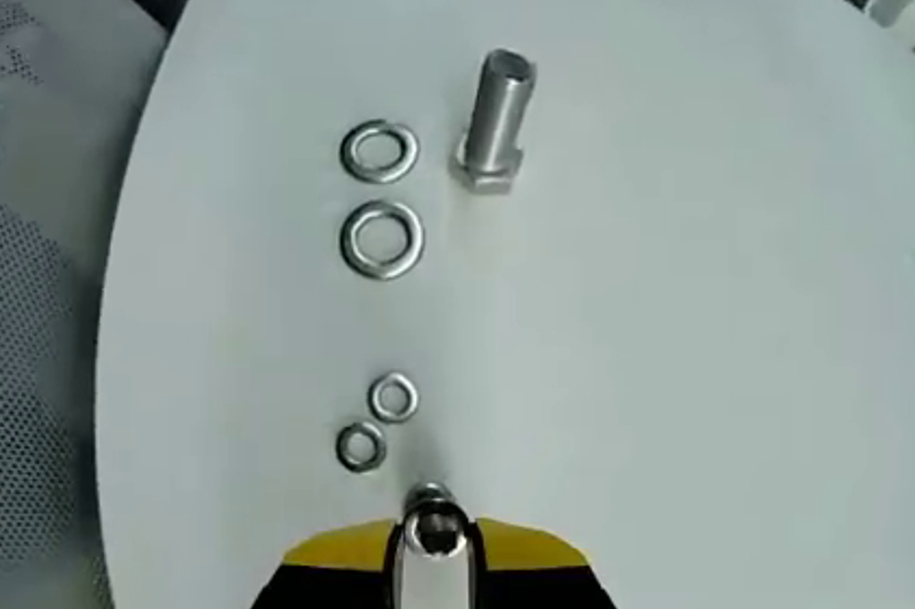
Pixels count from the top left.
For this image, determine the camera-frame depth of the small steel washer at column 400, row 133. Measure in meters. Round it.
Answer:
0.21 m
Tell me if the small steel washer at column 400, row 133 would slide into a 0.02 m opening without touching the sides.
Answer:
no
